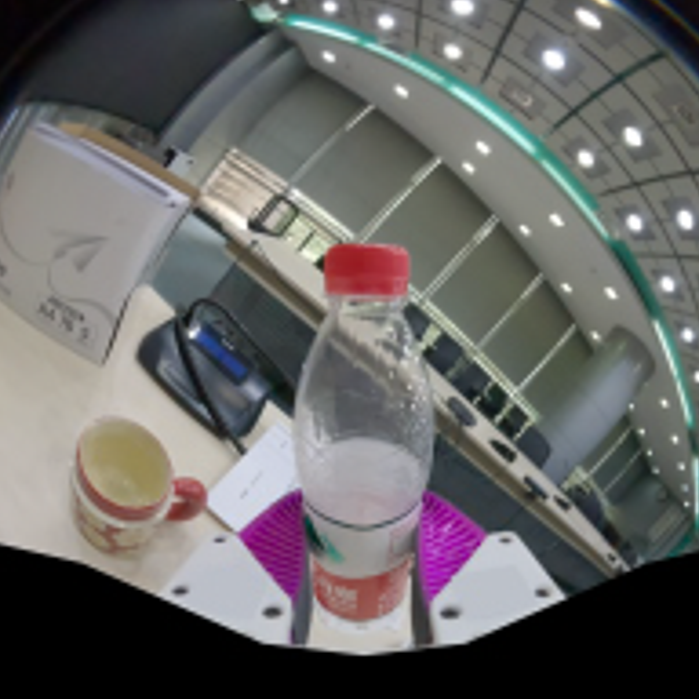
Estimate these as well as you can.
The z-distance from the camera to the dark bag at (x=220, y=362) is 43.2 centimetres.
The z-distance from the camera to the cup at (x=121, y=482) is 15.5 centimetres.
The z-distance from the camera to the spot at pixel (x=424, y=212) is 454.6 centimetres.
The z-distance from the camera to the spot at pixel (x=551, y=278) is 452.9 centimetres.
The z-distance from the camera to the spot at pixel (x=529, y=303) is 488.9 centimetres.
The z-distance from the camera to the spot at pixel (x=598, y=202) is 202.6 centimetres.
